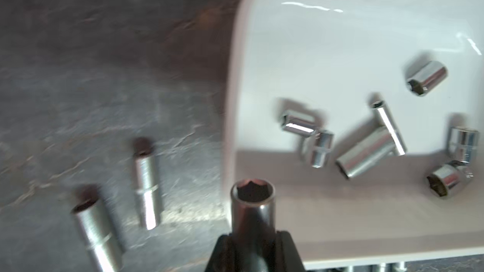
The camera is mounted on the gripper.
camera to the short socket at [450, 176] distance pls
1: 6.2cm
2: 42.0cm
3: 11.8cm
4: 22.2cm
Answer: 4
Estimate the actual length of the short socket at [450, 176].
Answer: 3.5cm
